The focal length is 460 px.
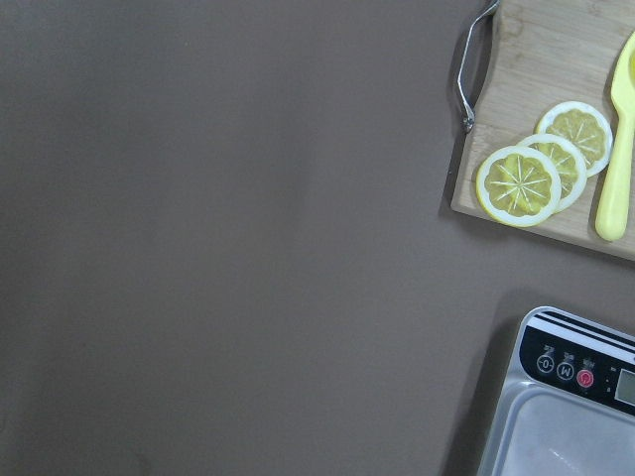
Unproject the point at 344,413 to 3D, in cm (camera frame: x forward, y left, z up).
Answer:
(32.1, -1.9, -12.0)

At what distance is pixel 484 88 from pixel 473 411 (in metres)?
0.24

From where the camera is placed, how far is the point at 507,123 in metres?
0.34

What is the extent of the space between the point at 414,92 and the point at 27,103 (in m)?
0.29

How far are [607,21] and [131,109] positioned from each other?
370mm

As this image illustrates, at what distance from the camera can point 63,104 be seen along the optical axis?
0.34 metres

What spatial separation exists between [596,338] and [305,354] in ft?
0.66

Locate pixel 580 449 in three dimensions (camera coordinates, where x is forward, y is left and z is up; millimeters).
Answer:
(292, -167, -133)

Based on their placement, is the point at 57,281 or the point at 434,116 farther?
the point at 434,116

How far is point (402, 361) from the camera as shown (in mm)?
328

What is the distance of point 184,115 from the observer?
0.34 meters

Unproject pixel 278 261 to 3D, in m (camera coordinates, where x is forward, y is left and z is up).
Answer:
(0.332, 0.029, -0.015)

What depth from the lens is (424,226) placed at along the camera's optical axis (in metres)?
0.34

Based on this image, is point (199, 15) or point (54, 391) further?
point (199, 15)

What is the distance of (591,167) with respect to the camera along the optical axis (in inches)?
13.15

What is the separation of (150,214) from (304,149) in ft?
0.40

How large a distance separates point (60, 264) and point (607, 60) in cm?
43.1

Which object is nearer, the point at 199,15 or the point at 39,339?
the point at 39,339

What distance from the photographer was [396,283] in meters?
0.34

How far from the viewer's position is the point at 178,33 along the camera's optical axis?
0.35m

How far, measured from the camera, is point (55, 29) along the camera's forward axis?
0.34 meters
